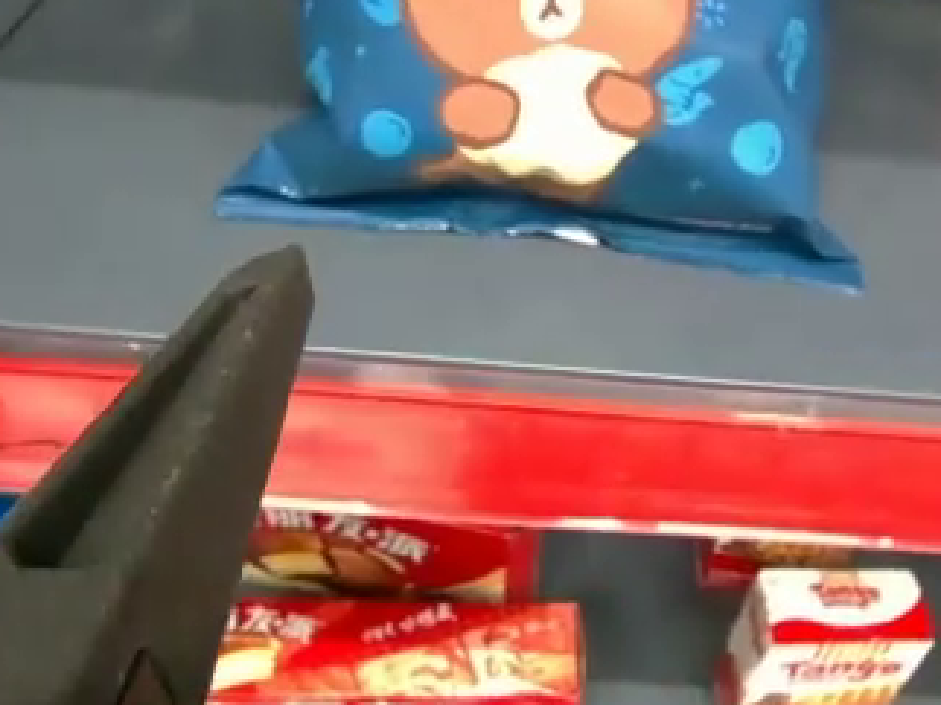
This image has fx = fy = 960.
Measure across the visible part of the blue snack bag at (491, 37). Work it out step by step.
Physical span ~ 16.6 cm
Endpoints: (304, 37), (823, 37)
Apparent span = 823 - 304 = 519 px
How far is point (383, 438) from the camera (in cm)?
28.4
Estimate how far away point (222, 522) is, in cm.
9.5
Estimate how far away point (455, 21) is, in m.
0.277
